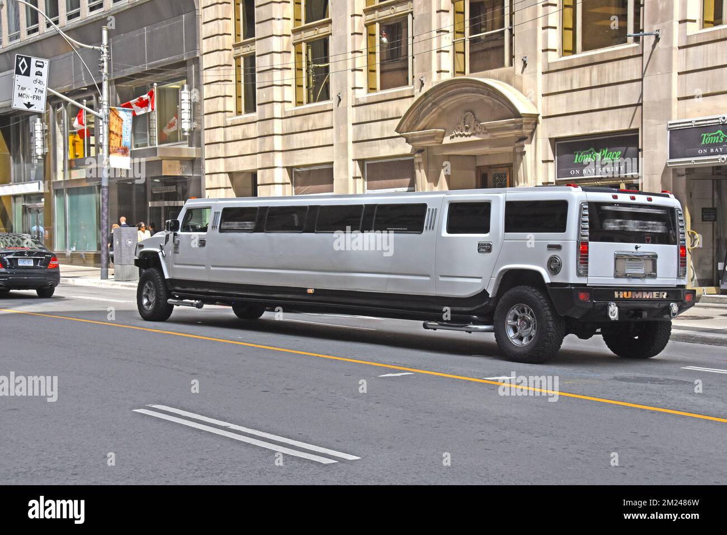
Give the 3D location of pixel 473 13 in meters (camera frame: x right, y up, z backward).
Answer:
(3.07, 7.04, -25.39)

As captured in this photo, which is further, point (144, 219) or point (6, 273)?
point (144, 219)

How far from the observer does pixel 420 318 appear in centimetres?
1295

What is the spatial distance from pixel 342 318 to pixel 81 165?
2577 cm

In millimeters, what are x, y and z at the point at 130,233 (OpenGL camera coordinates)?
(-7721, 1119, -30234)

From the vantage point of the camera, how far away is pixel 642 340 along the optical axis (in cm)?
1236

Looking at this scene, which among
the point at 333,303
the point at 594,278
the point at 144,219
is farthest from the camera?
the point at 144,219

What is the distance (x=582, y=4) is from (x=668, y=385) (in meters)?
14.9

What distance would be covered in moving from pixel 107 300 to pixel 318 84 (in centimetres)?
1187

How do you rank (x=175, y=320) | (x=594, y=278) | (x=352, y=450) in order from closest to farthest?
(x=352, y=450)
(x=594, y=278)
(x=175, y=320)

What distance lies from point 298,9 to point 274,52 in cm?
172

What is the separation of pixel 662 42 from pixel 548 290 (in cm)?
1136

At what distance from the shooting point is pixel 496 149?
2458 cm

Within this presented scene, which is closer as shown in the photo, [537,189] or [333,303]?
[537,189]

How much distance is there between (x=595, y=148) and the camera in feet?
72.8

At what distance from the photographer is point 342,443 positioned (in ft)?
23.6

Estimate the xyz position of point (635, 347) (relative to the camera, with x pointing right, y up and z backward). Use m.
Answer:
(3.69, -1.08, -12.43)

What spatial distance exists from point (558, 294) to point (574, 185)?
4.56ft

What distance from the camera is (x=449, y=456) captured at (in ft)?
22.1

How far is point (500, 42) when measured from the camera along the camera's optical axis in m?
24.7

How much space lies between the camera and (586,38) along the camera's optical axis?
2258cm

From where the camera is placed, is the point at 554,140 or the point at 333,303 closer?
the point at 333,303

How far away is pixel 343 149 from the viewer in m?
29.3
